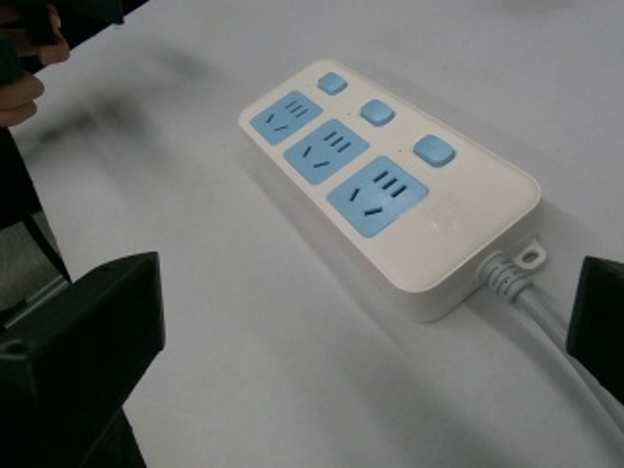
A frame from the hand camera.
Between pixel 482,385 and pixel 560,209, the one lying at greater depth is pixel 560,209.
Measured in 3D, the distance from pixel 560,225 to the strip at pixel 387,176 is eight centimetres.
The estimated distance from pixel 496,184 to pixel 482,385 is eight centimetres.
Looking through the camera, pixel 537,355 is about fifteen centimetres away.
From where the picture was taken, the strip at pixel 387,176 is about nineteen centimetres away.
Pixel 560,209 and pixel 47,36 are thirty-six centimetres apart.
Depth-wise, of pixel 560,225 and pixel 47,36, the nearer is pixel 560,225.
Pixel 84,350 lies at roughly seven centimetres from the camera.
